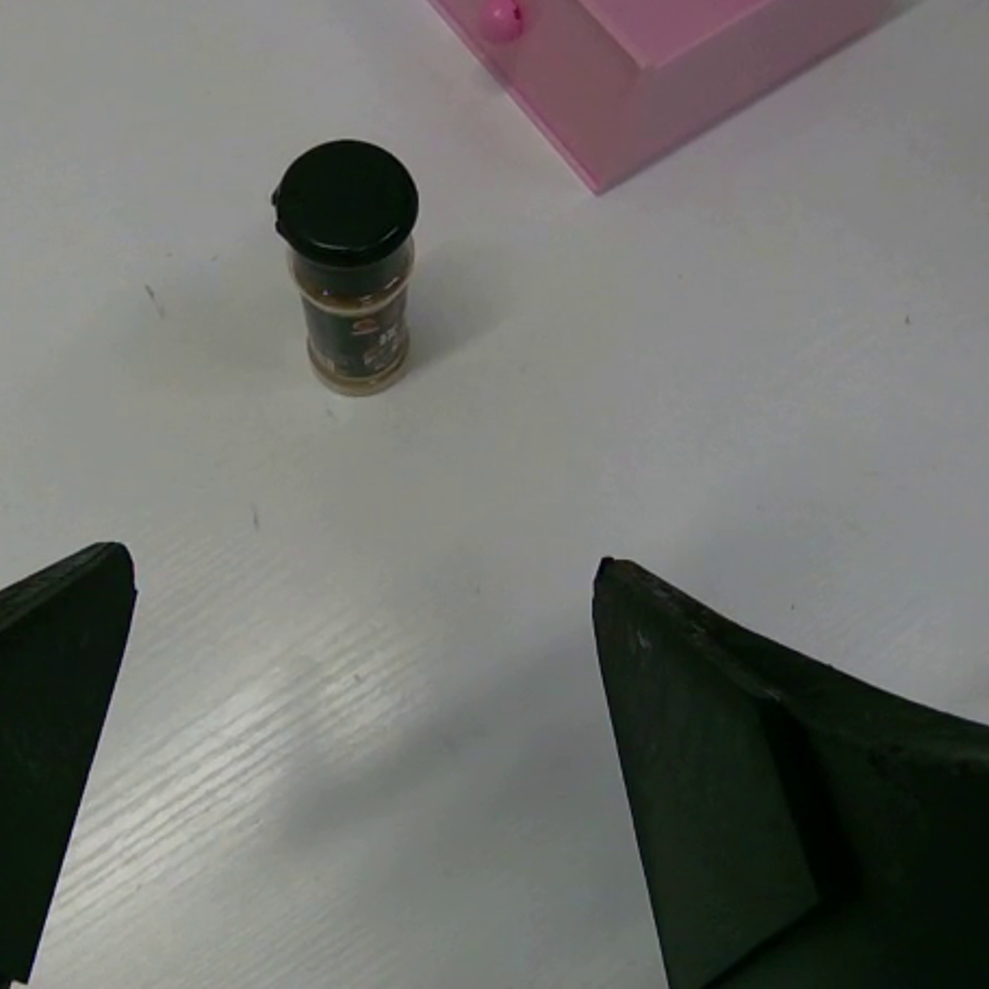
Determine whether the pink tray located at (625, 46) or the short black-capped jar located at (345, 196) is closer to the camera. short black-capped jar
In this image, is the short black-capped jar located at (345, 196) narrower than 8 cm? Yes
